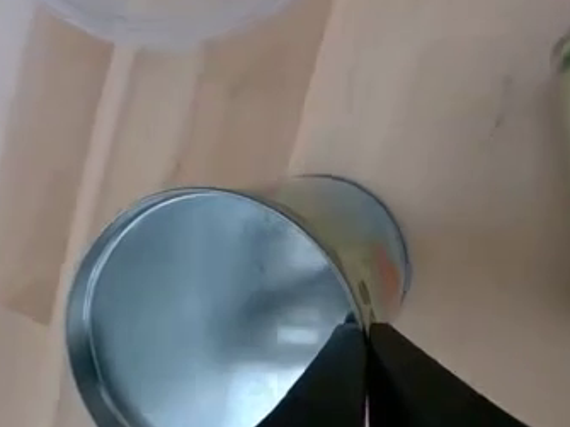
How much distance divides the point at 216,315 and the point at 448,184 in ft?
0.396

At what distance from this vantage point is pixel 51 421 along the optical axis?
267 millimetres

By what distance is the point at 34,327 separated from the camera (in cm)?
27.1

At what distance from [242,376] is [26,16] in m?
0.227

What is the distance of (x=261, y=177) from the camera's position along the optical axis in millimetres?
235

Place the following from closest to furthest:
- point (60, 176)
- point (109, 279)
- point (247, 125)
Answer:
point (109, 279) → point (247, 125) → point (60, 176)

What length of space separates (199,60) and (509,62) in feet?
0.415

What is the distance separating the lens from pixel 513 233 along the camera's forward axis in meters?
0.203

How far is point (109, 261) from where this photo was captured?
12.5cm

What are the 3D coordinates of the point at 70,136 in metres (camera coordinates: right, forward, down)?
(-0.100, 0.264, -0.035)

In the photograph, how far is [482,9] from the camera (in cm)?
20.8

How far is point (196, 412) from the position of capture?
127mm

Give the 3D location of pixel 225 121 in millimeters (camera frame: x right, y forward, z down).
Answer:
(-25, 240, -39)

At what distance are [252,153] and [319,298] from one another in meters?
0.125

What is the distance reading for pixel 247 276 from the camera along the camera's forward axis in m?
0.124

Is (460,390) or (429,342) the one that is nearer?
(460,390)

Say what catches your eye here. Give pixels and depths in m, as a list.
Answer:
- standing silver-topped can [205,315]: 0.126 m

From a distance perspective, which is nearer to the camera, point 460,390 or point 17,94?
point 460,390
